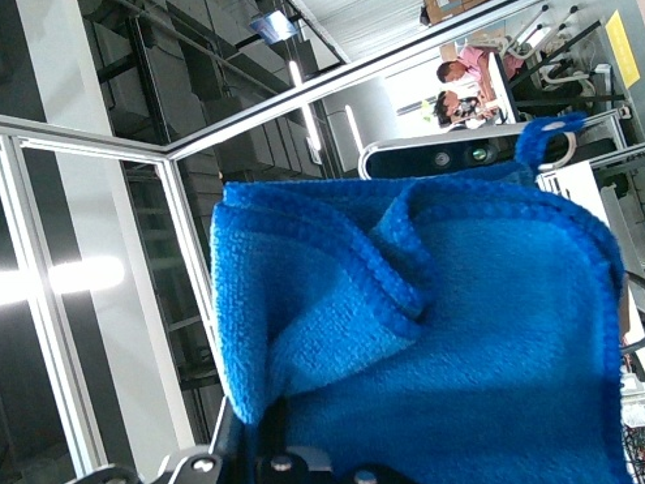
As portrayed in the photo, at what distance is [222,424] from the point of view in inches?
5.45

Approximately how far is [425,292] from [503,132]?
0.165 m

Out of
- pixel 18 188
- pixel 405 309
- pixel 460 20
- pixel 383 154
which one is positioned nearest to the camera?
pixel 405 309

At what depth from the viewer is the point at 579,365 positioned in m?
0.146

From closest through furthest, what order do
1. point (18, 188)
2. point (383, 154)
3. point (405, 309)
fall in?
point (405, 309)
point (383, 154)
point (18, 188)

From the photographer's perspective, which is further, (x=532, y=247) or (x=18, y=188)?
(x=18, y=188)

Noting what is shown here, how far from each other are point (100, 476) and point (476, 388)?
3.93 inches

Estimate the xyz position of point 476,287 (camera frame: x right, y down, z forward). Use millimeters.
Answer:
(44, 13, 148)

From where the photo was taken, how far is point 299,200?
0.141m

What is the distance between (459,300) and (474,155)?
150 mm

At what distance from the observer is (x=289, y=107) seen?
3.873ft

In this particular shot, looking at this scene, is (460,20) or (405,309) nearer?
(405,309)

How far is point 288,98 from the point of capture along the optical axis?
1.175m

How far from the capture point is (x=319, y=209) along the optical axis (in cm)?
14.1

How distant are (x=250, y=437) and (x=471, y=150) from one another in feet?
0.661

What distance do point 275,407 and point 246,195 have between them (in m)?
0.062

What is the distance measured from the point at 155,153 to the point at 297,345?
46.25 inches

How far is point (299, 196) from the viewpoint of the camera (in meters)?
0.141

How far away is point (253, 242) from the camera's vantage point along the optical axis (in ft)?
0.452

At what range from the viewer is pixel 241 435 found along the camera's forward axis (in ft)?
0.439

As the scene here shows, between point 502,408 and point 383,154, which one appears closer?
point 502,408

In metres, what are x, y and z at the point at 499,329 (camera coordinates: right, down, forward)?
(0.050, 0.025, 0.147)

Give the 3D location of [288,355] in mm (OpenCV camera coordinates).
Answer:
(-10, 32, 141)
